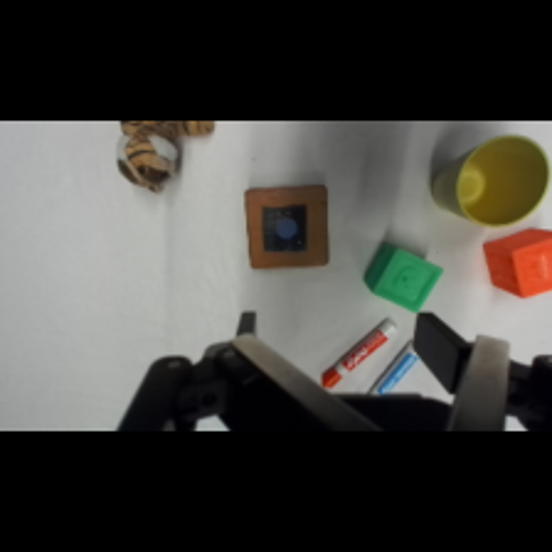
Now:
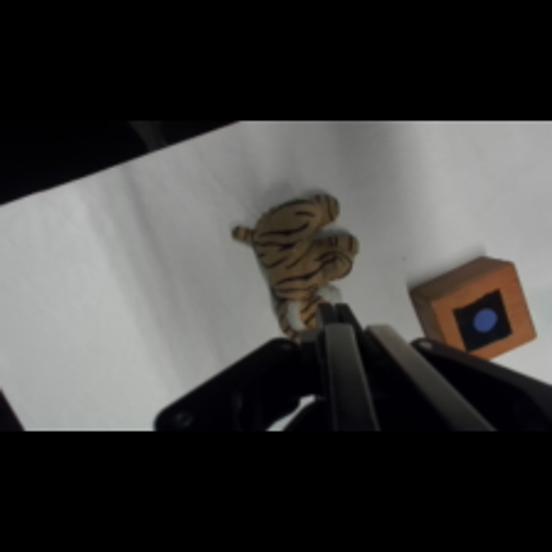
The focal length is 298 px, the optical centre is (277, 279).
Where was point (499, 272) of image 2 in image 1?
[311, 190]
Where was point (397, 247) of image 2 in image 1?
[251, 146]
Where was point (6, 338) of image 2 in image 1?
out of view
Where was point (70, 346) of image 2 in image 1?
out of view
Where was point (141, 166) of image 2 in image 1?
out of view
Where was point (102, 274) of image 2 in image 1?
out of view
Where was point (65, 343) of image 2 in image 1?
out of view
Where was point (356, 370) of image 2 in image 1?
on the gripper
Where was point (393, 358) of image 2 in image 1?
on the gripper
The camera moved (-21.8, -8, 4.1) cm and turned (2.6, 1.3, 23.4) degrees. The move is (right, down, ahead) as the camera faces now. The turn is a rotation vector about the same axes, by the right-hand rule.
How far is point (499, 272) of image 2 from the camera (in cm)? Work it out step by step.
Match in image 1: (311, 190)
Lens distortion: small
Without the rotation = (311, 190) rotated by (-2.6, -1.3, -23.4) degrees = (269, 200)
Shift in x = 269 - 499 = -230 px
Pixels from centre = 269 - 277 = -8 px
Depth = (focal length * move right - pixels from centre * move ahead) / shift = (298 * (-21.8) - (-8) * 4.1) / (-230) = (-6496.4 - (-32.8)) / (-230) = -6463.6 / (-230) = 28.1 cm
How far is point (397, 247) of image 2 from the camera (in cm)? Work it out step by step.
Match in image 1: (251, 146)
Lens distortion: small
Without the rotation = (251, 146) rotated by (-2.6, -1.3, -23.4) degrees = (198, 183)
Shift in x = 198 - 397 = -199 px
Pixels from centre = 198 - 277 = -79 px
Depth = (focal length * move right - pixels from centre * move ahead) / shift = (298 * (-21.8) - (-79) * 4.1) / (-199) = (-6496.4 - (-323.9)) / (-199) = -6172.5 / (-199) = 31.0 cm
